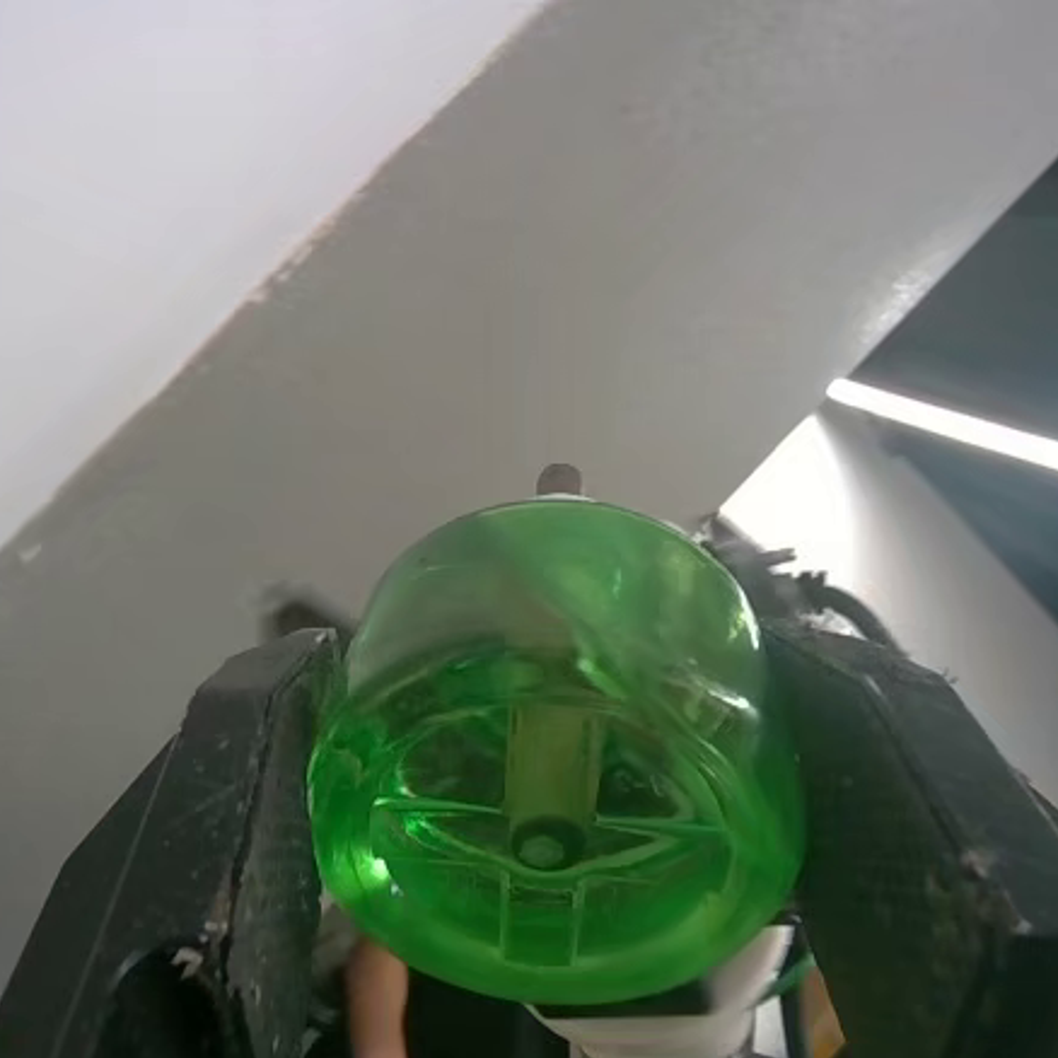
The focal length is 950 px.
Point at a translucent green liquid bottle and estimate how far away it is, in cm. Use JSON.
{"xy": [554, 779], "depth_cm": 8.4}
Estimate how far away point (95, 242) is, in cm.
43.0
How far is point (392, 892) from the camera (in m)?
0.09
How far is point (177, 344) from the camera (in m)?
0.67
